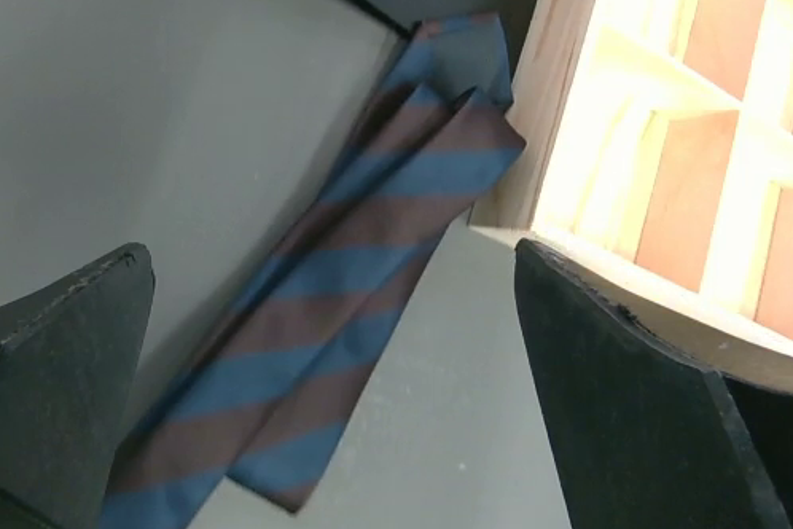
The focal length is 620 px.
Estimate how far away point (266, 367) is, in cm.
25.6
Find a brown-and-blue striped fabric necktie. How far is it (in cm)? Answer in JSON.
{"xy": [257, 413], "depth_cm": 25.0}
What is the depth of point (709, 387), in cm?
7.1
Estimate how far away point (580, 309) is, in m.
0.11
